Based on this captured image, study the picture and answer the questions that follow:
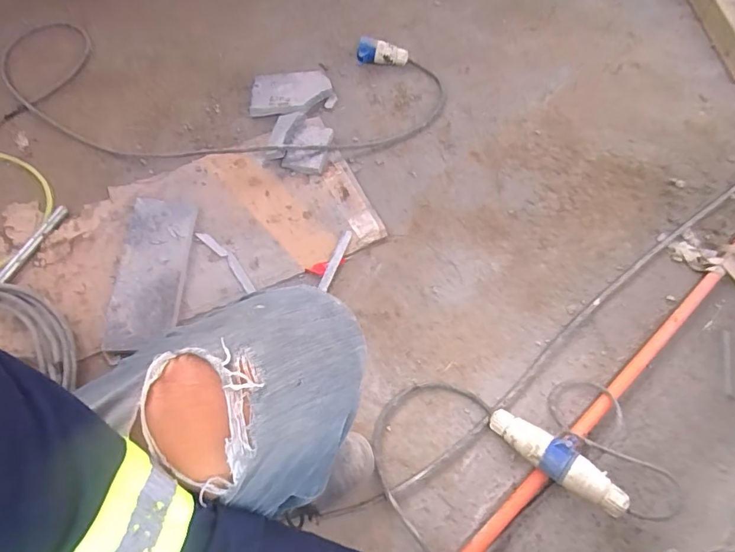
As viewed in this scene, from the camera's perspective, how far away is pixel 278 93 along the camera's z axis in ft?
3.35

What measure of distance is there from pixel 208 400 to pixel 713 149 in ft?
3.85

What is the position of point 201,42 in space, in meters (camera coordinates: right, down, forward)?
(-0.436, -0.613, 1.228)

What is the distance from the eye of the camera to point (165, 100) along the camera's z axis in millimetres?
1102

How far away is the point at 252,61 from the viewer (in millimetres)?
1143

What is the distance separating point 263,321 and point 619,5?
1.40 meters

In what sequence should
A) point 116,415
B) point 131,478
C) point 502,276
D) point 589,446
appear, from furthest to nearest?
point 502,276, point 589,446, point 116,415, point 131,478

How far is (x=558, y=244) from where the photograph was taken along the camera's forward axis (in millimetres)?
885

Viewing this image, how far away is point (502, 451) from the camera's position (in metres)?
0.71

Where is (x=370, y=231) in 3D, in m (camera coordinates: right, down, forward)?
(0.006, -0.082, 0.867)

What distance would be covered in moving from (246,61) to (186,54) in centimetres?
19.6

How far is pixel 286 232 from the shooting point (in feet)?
2.92

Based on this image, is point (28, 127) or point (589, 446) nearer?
point (589, 446)

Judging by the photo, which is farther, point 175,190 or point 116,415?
point 175,190

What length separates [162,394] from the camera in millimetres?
281

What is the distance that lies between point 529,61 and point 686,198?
0.47m

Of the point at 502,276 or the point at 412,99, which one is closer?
the point at 502,276

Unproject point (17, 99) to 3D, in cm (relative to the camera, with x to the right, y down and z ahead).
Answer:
(-78.5, -39.6, 104.7)

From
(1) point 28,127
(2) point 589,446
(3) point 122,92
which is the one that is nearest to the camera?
(2) point 589,446

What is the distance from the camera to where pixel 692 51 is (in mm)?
1147

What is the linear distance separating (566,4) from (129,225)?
3.977ft

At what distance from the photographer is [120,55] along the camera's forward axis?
1204mm

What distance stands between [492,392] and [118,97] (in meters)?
1.07
